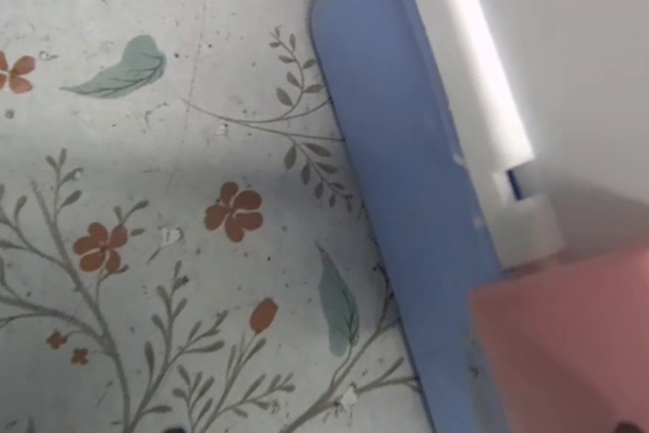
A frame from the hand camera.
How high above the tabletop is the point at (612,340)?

4 inches

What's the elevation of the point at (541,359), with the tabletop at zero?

3 inches

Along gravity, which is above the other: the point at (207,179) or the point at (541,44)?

the point at (541,44)

